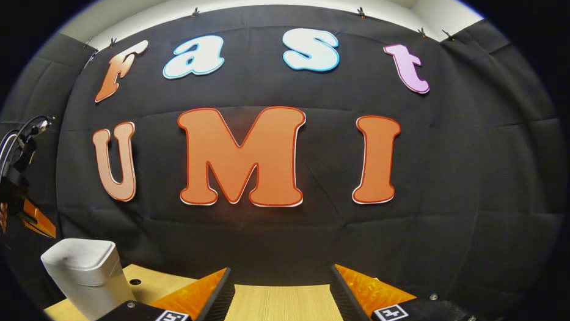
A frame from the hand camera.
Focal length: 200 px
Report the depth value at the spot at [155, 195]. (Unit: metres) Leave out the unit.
0.513

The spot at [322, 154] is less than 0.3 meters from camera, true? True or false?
False

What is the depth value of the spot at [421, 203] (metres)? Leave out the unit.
0.540

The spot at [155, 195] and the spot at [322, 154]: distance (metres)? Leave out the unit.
0.530

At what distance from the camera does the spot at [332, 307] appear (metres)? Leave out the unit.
0.444

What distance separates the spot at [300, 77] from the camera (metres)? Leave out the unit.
0.525

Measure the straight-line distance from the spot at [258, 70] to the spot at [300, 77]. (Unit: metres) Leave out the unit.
0.127

